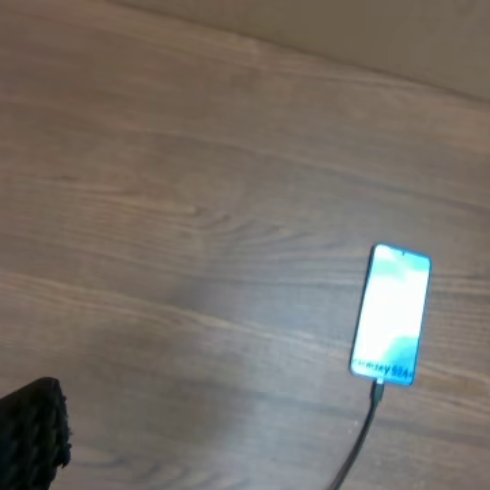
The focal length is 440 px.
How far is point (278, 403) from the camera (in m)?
0.490
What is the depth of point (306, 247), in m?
0.539
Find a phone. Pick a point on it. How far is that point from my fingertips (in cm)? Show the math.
Where the fingertips would meet: pixel (275, 402), depth ≈ 9.5 cm
Phone: pixel (398, 276), depth ≈ 53.7 cm
Ahead = object depth - fingertip depth = 53.7 - 9.5 = 44.2 cm
Right of the fingertips ≈ 14.4 cm
Down from the fingertips ≈ 0.4 cm
Straight-line distance = sqrt(ahead^2 + right^2 + down^2) = sqrt(44.2^2 + 14.4^2 + 0.4^2) = 46.5 cm
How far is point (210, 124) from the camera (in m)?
0.562
